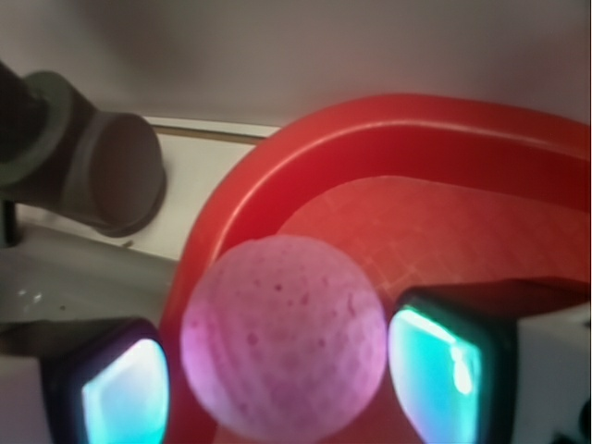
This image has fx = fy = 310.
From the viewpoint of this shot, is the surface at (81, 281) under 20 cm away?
yes
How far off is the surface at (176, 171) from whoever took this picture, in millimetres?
It's roughly 131 mm from the lens.
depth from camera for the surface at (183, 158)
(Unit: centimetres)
The surface at (183, 158) sits about 13.2 cm away.
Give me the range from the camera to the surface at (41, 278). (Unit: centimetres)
Approximately 12.7 cm.
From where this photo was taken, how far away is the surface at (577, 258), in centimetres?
I'd say 9.2 cm.
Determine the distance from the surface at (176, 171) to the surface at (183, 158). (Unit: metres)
Around 0.007 m.
